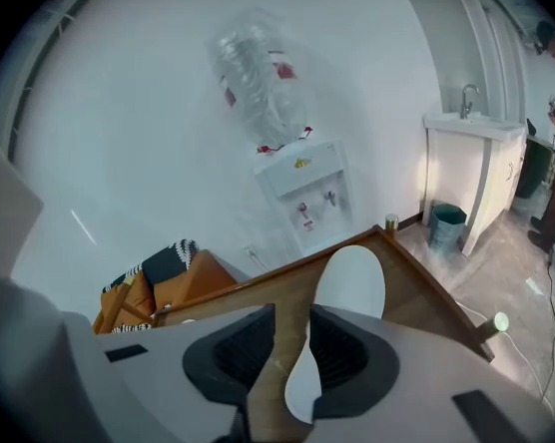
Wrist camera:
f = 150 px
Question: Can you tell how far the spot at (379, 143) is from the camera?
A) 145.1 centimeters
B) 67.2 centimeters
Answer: B

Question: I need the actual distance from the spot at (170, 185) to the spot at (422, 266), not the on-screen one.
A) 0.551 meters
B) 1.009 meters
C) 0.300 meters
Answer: B

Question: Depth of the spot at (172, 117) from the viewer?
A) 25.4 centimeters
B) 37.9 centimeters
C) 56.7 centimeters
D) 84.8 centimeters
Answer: C

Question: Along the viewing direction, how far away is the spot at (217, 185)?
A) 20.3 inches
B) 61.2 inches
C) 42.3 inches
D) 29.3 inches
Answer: D

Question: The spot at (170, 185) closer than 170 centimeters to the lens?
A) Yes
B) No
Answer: A

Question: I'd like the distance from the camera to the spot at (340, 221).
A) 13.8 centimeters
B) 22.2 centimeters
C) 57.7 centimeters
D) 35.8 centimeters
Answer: C

